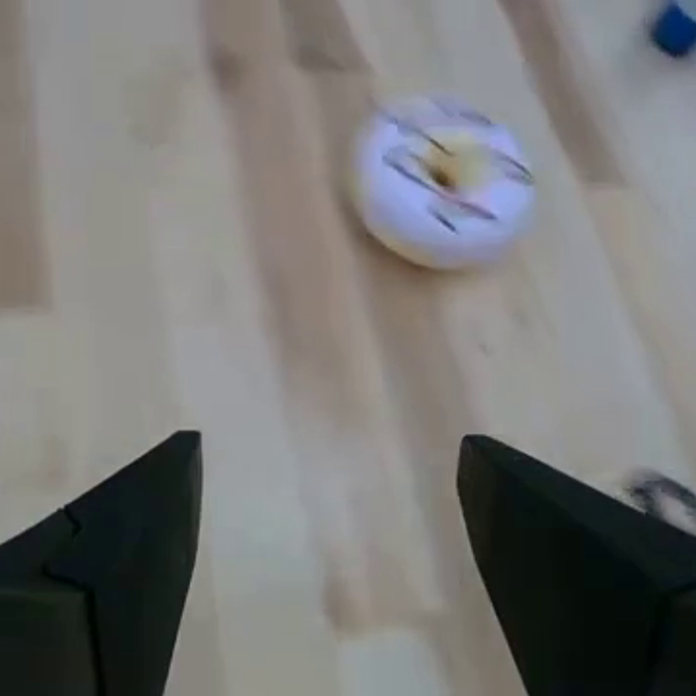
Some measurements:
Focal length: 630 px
To line up on the white-iced donut, the camera view shows the gripper should go up.
The fingertips would draw even with the white-iced donut after a forward move of 18cm.
Relative to the gripper, the white-iced donut is on the right.
